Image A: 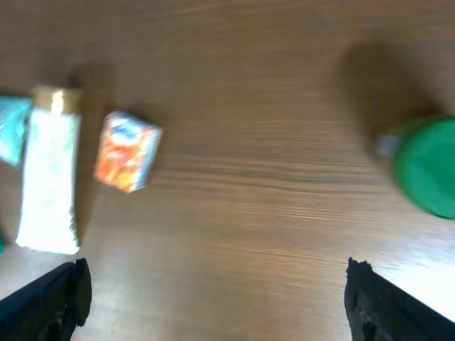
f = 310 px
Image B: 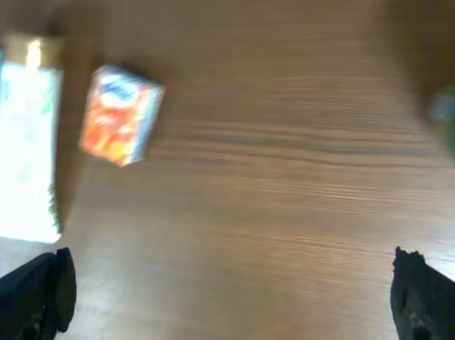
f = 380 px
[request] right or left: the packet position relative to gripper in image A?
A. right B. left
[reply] B
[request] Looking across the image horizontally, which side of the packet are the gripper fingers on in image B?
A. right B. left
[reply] A
